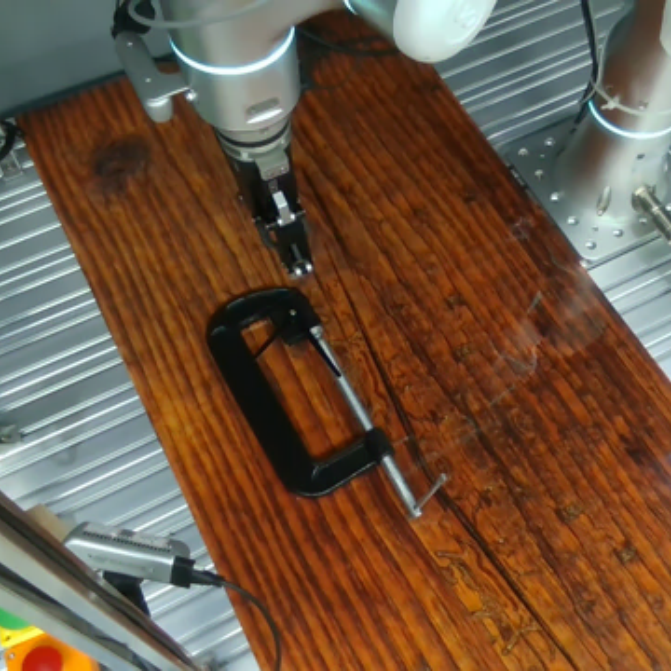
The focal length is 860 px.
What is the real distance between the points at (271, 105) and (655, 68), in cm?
48.3
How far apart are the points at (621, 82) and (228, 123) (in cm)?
51.1
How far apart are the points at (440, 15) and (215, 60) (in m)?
0.182
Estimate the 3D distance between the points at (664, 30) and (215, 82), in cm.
50.3
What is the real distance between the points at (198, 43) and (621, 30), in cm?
53.7
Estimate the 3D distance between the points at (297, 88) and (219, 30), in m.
0.120
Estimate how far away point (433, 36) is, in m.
0.634
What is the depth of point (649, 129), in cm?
107.2
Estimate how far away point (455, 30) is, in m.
0.647
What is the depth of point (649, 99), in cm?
102.6
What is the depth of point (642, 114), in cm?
104.8
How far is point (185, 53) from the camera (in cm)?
67.8
